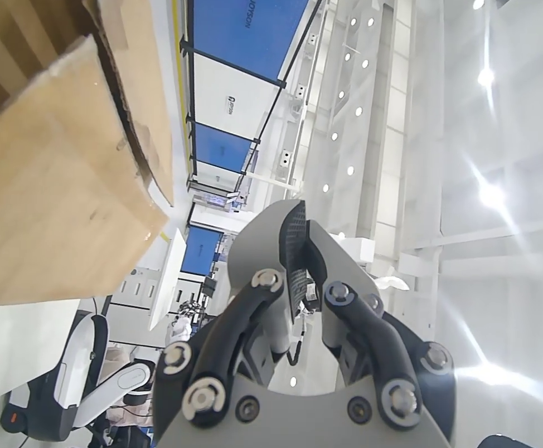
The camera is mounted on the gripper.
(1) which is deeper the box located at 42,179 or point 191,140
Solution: point 191,140
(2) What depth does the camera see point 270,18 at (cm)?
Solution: 222.3 cm
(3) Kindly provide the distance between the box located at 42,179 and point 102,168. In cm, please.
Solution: 4.8 cm
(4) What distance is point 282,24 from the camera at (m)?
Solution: 2.243 m
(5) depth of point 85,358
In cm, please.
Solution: 162.3 cm
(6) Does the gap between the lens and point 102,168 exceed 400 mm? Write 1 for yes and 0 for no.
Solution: 0
